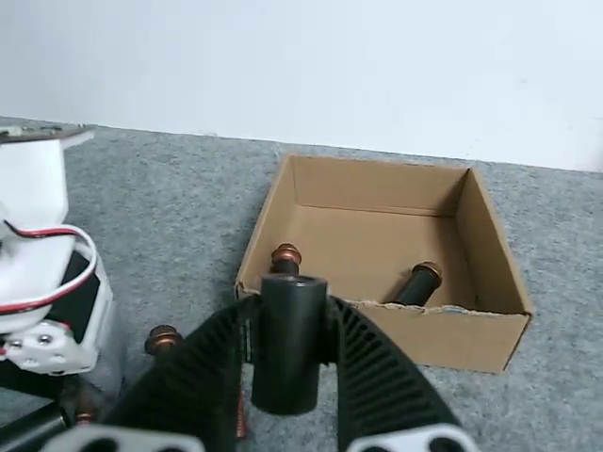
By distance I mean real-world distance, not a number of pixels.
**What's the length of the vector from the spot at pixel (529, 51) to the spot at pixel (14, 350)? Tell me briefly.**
Straight line: 44.0 centimeters.

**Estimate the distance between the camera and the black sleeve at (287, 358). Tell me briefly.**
Looks like 11.6 centimeters.

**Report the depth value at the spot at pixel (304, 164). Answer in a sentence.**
The depth is 34.9 centimeters.

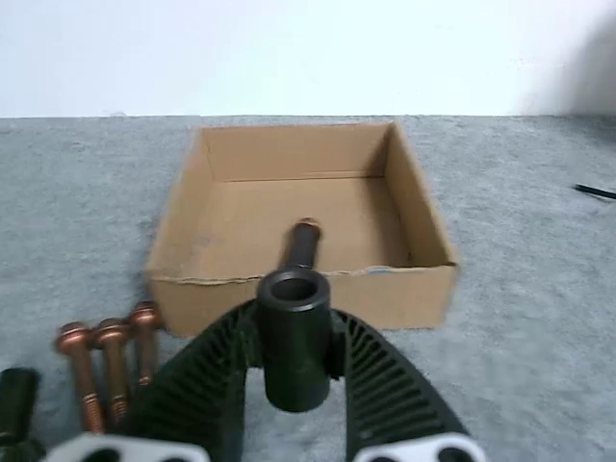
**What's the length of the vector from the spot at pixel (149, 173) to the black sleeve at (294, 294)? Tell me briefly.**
Straight line: 29.5 centimeters.

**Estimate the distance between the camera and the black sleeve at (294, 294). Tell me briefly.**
Looks like 12.0 centimeters.

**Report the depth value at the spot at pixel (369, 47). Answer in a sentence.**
The depth is 41.4 centimeters.

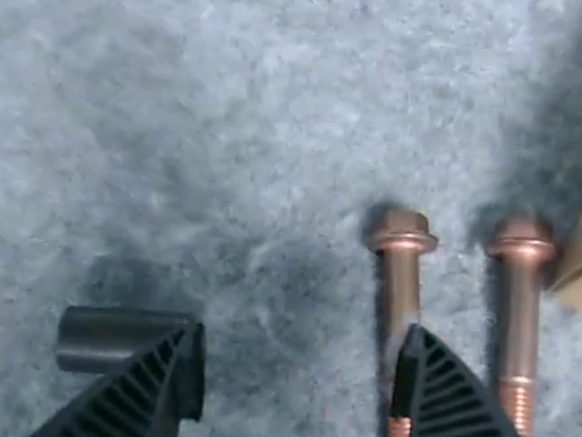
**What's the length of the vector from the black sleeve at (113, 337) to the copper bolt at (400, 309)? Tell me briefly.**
Straight line: 8.0 centimeters.

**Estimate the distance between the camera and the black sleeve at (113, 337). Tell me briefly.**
Looks like 15.3 centimeters.

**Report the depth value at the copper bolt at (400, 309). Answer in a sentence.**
The depth is 17.1 centimeters.

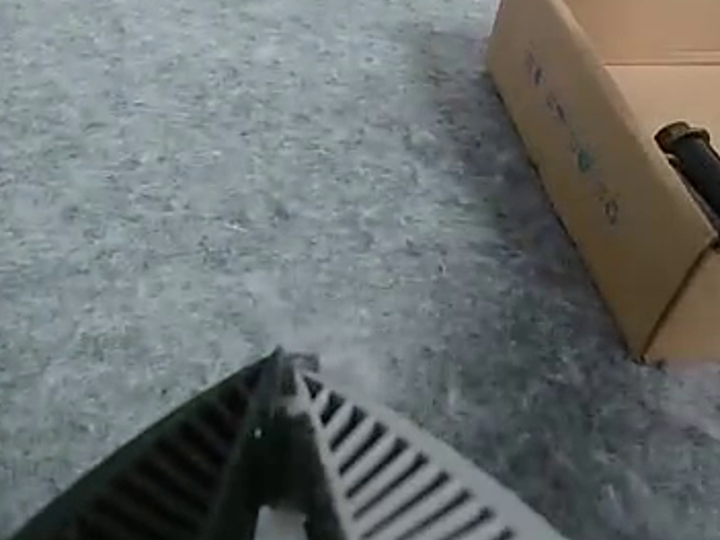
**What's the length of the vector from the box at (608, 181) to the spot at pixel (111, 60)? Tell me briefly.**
Straight line: 19.0 centimeters.

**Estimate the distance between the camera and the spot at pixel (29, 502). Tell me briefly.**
Looks like 21.8 centimeters.

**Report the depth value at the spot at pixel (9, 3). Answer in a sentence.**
The depth is 36.5 centimeters.

